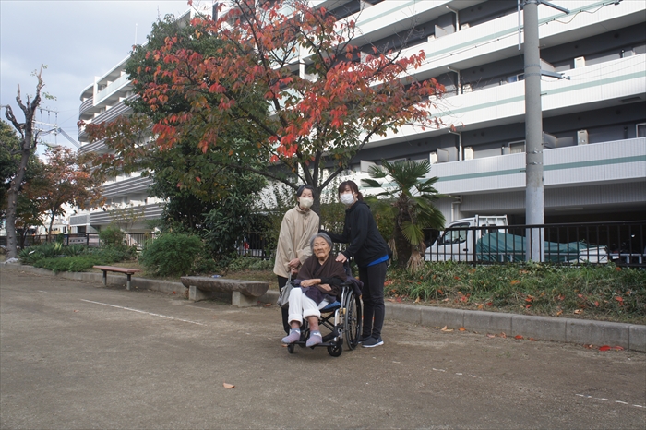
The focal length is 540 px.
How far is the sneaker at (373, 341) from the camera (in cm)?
513.7
